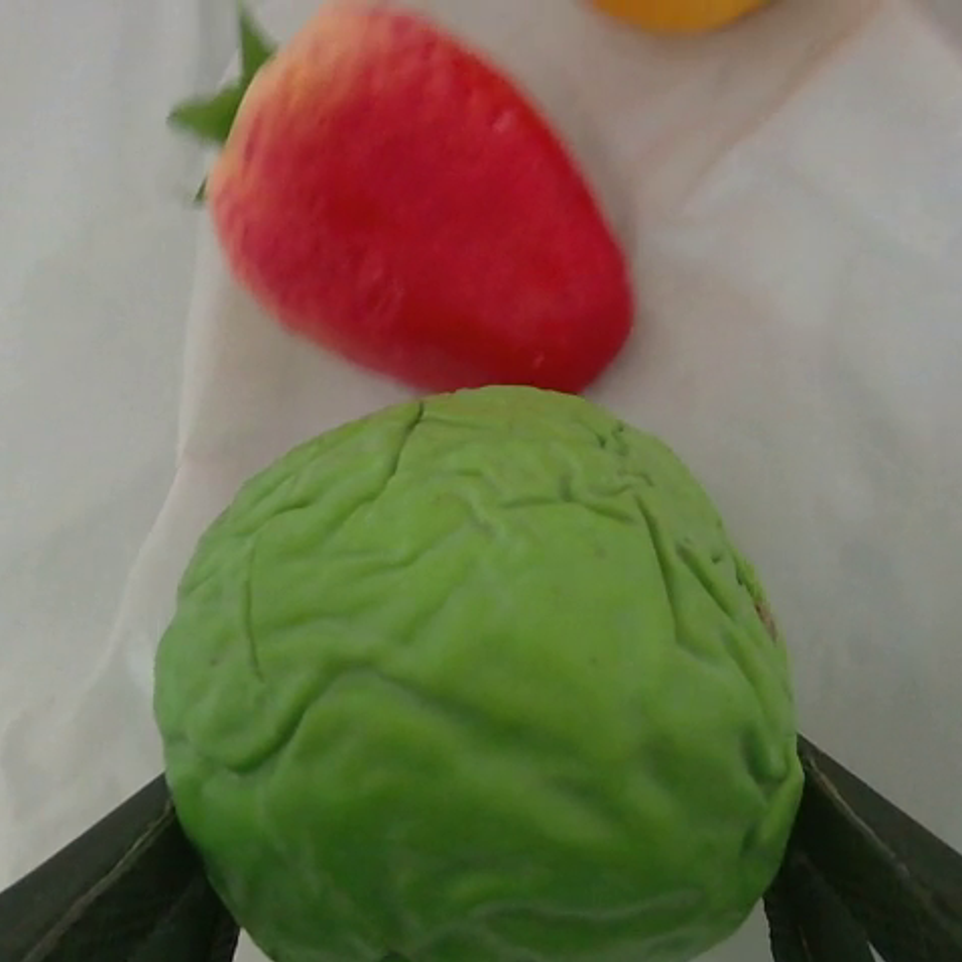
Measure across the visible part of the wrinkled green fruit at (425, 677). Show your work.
True span ≈ 6.3 cm
Edge pixels: (156, 677), (789, 677)
Span in pixels = 789 − 156 = 633 px
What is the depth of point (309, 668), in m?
0.068
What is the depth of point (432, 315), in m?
0.130
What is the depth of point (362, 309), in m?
0.134
